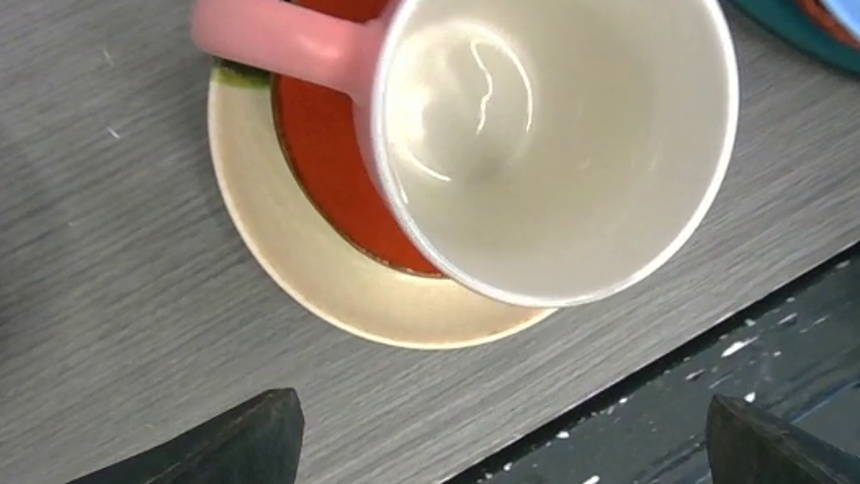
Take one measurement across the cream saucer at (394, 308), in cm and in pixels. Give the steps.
Actual size ≈ 11.4 cm
Edge pixels: (209, 129), (472, 345)
Size in the image = √((472 - 209)² + (345 - 129)²) = 340 px
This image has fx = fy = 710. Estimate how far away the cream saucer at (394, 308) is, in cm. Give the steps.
Distance = focal length × actual size / size in the image = 710 × 11.4 / 340 = 23.8 cm
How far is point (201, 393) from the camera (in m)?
0.257
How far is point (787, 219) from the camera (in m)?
0.313
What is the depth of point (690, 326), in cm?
31.4
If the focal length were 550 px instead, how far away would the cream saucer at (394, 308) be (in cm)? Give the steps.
Distance = focal length × actual size / size in the image = 550 × 11.4 / 340 = 18.4 cm
